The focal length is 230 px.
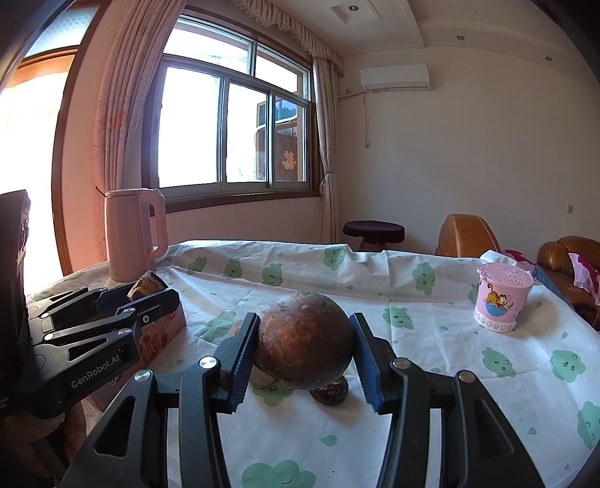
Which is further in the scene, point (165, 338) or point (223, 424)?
point (165, 338)

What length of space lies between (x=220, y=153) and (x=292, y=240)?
1045 millimetres

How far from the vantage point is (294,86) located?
2.04 m

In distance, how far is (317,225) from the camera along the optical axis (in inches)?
96.96

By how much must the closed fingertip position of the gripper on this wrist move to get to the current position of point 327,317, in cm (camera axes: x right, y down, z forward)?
(1.0, -1.1, -3.2)

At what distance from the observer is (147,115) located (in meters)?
0.87

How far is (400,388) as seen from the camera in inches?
2.53

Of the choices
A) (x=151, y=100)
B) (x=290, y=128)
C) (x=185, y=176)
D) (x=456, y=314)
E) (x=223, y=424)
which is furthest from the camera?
(x=290, y=128)

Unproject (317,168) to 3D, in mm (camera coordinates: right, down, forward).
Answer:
(159, -968, 2341)

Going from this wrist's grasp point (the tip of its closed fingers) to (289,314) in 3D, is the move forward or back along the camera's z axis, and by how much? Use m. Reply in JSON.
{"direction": "back", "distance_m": 0.031}

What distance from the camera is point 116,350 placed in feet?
0.26

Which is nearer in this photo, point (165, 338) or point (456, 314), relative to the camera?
point (165, 338)

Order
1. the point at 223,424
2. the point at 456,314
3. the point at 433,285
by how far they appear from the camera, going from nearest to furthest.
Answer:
1. the point at 223,424
2. the point at 456,314
3. the point at 433,285

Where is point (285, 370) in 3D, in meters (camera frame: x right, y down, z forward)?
(-0.007, 0.047, 0.088)

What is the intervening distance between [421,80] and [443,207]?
1390mm

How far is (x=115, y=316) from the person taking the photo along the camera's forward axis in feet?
0.33

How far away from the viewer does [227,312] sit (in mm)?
330

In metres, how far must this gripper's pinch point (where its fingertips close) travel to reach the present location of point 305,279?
0.29

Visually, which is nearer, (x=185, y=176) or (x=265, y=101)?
(x=185, y=176)

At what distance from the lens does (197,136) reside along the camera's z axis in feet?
4.21

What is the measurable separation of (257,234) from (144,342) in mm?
1621

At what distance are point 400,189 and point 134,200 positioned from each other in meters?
2.38

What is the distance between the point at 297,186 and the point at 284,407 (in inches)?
87.84

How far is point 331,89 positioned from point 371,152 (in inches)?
34.09

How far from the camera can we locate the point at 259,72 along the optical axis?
1565 millimetres

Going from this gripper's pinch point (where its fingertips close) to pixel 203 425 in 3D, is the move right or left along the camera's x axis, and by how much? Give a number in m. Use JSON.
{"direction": "left", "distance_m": 0.028}

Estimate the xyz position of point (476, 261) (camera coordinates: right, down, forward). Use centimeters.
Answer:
(35.8, 0.5, 37.7)
